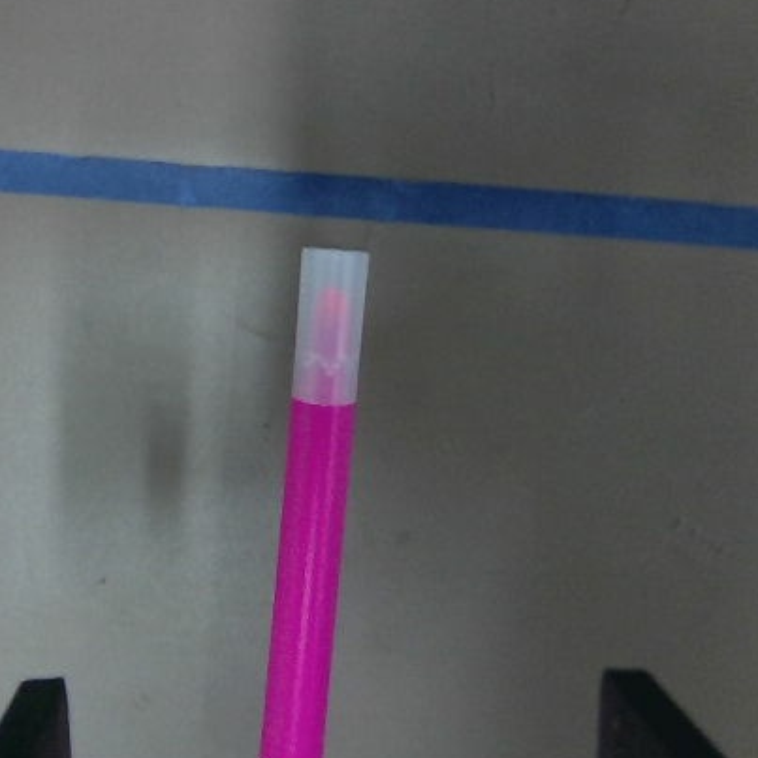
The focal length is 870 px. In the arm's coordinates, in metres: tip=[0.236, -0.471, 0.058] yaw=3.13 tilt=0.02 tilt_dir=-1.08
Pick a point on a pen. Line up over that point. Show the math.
Pen: at (315, 602)
Spot straight below the gripper: (316, 600)
Offset right in the picture ≈ 0.000 m
Offset up in the picture ≈ 0.000 m
Picture right, in the arm's axes = (cos(yaw), sin(yaw)) = (cos(3.13), sin(3.13)) = (-1.000, 0.012)
Picture up, in the arm's axes = (-sin(yaw), cos(yaw)) = (-0.012, -1.000)
Move = offset right · picture right + offset up · picture up = 0.000 · (-1.000, 0.012) + 0.000 · (-0.012, -1.000) = (0.000, 0.000) m
New position = tip + move = (0.236, -0.471) + (0.000, 0.000) = (0.236, -0.471) m
Distance to move = √(0.000² + 0.000²) = 0.000 m
Lined up before moving (within 0.02 m)? 0.000 < 0.02, so yes
